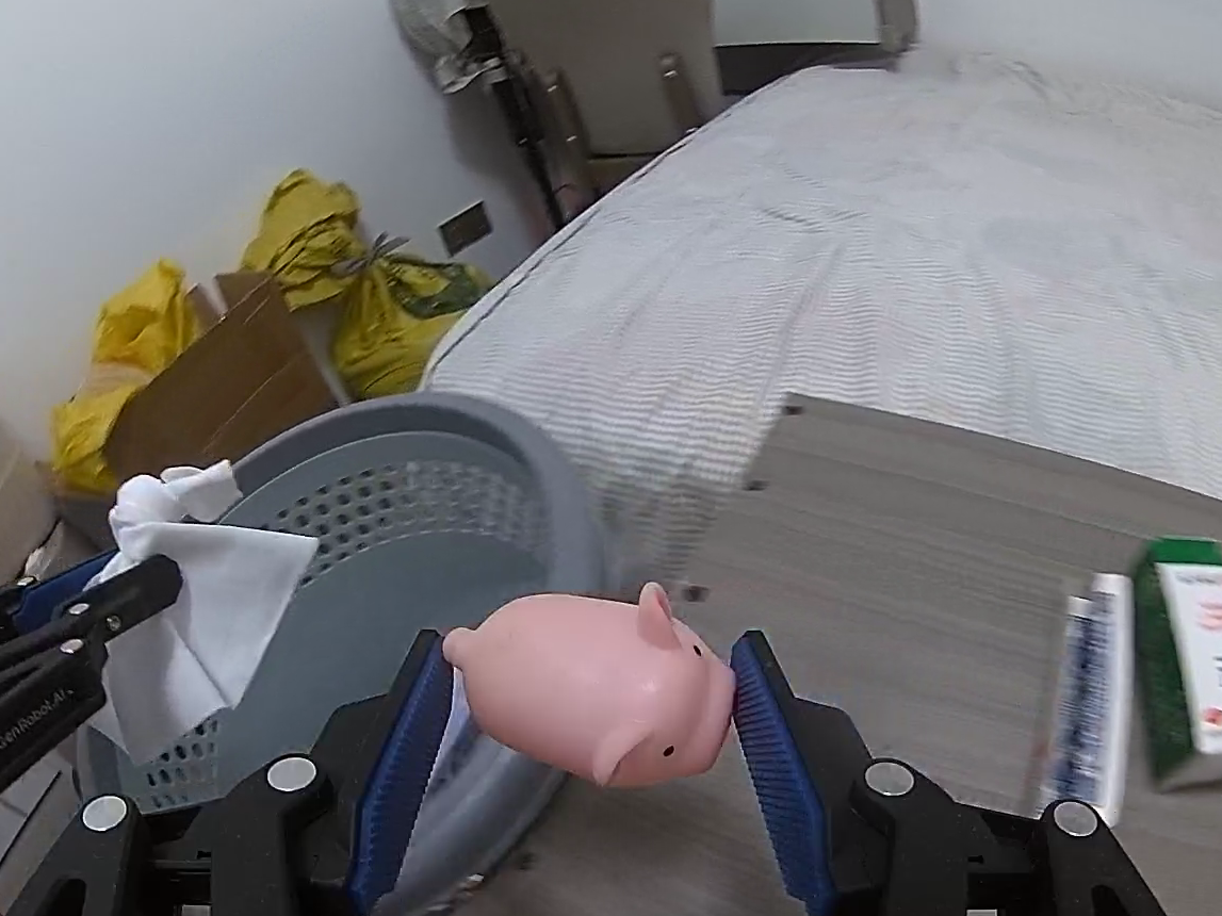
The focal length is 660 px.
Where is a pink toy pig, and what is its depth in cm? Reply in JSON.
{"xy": [613, 693], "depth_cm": 10.0}
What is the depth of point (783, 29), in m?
1.032
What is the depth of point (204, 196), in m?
1.017
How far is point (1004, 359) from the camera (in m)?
0.403
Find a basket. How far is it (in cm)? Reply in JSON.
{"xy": [440, 506], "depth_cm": 36.0}
